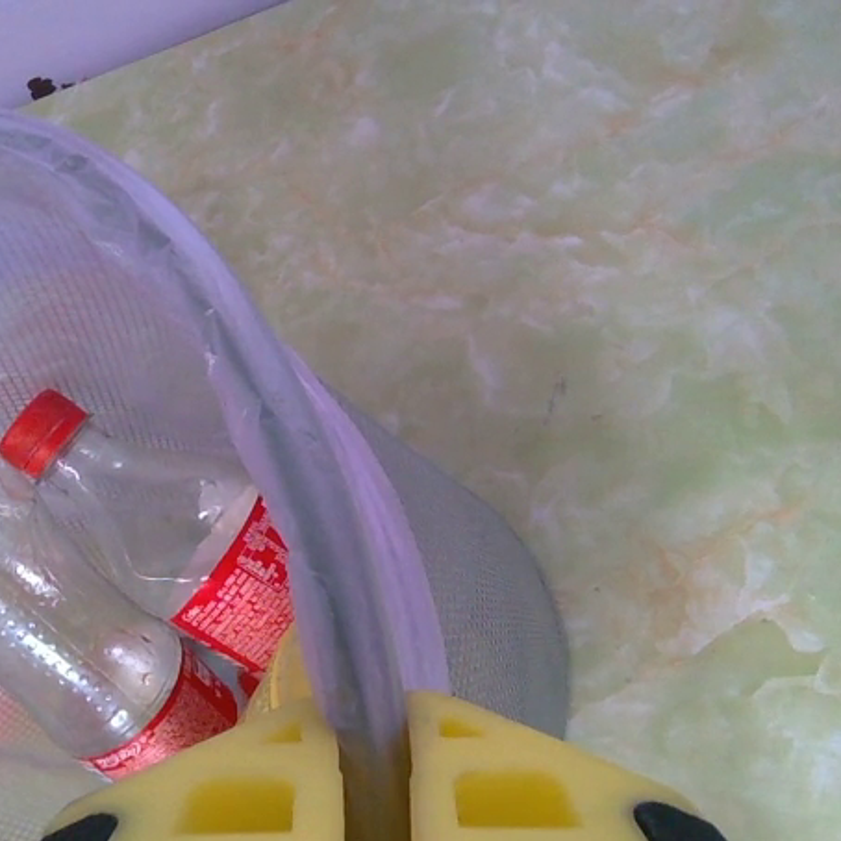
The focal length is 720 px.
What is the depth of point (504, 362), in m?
0.373
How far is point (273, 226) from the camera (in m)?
0.452
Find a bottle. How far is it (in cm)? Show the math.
Location: (180, 532)
Edges: (114, 579), (209, 456)
Apparent size = sqrt((209 - 114)^2 + (579 - 456)^2) = 155 px
Real size: about 6.1 cm
Depth = focal length * real size / apparent size = 720 * 6.1 / 155 = 28.3 cm
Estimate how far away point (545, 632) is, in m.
0.335
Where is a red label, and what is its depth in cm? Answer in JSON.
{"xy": [197, 712], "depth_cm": 26.9}
